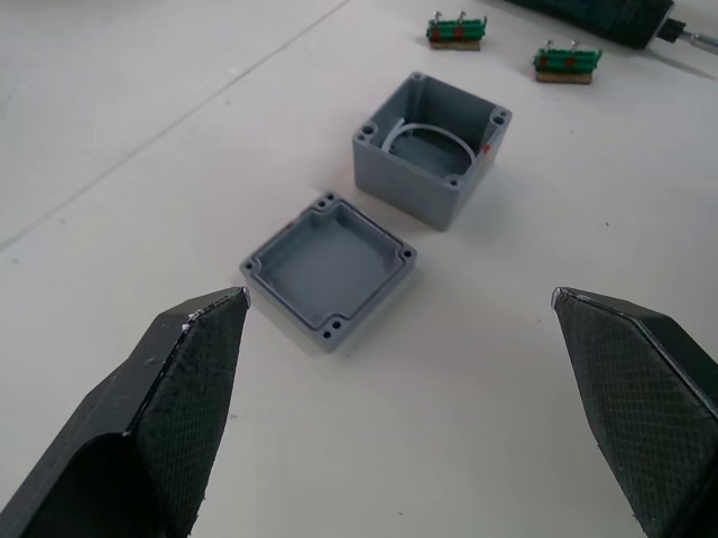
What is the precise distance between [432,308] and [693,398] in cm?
19.7

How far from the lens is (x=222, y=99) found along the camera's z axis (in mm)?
354

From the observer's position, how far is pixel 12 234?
295 millimetres

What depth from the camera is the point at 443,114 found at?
304 mm

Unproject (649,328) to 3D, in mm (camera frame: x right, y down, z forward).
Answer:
(48, 10, 72)

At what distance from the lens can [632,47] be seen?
1.218 feet

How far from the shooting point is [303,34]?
0.392 meters

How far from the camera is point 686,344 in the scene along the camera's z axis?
6.8 cm

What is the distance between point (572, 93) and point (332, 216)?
22.3 cm

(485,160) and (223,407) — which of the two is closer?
(223,407)

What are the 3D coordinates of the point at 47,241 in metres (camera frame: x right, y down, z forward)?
(-0.208, -0.017, 0.291)

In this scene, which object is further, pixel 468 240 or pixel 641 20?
pixel 641 20

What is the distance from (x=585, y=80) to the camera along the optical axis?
0.347m

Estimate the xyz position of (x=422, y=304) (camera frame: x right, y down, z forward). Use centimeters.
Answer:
(3.7, 2.2, 25.9)

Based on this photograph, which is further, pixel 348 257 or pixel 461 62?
pixel 461 62

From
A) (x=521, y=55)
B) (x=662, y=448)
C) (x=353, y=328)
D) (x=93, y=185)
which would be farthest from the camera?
(x=521, y=55)

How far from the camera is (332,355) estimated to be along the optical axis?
0.243 metres

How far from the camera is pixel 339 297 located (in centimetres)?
25.8

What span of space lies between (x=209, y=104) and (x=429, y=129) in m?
0.177

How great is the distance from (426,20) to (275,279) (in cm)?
28.6

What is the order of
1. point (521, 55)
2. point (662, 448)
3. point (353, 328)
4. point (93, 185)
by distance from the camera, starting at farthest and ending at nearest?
1. point (521, 55)
2. point (93, 185)
3. point (353, 328)
4. point (662, 448)

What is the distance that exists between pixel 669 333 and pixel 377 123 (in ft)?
0.783

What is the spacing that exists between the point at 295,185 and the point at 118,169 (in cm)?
13.4
